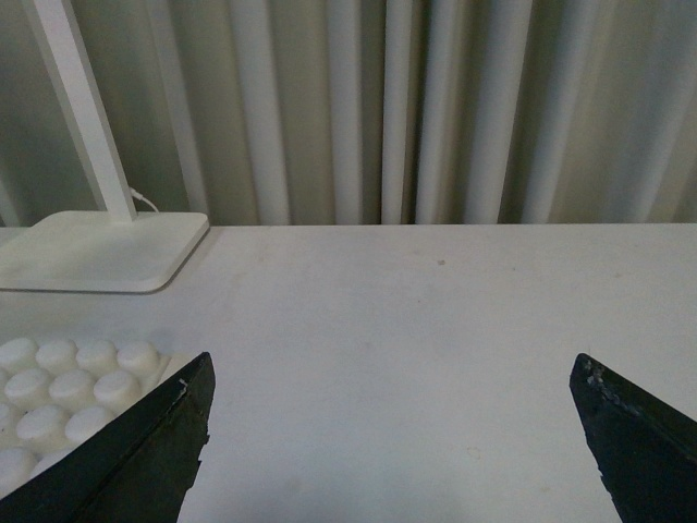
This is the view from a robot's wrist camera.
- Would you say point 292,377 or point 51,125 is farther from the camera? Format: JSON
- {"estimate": "point 51,125"}
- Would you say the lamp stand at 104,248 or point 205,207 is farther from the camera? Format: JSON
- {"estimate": "point 205,207"}
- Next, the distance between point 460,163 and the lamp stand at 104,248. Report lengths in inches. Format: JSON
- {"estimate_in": 17.3}
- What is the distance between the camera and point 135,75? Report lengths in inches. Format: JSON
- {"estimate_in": 20.3}
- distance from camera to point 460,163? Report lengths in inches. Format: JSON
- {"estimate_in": 22.0}
